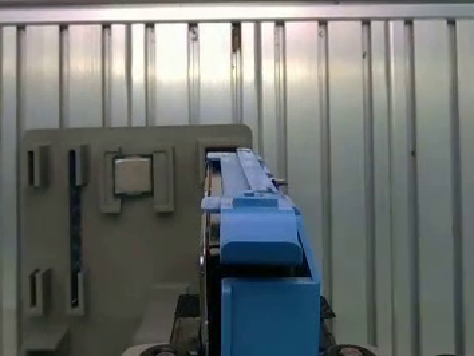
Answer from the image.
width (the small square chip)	0.03m.
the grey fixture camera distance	0.48m.
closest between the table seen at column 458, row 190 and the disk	The disk.
